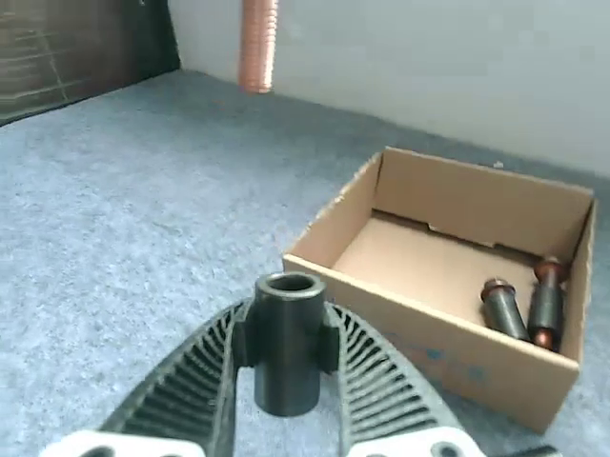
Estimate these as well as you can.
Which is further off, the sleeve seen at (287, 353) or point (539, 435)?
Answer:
point (539, 435)
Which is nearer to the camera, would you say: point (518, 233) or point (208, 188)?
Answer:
point (518, 233)
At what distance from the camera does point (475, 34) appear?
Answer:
around 41.8 centimeters
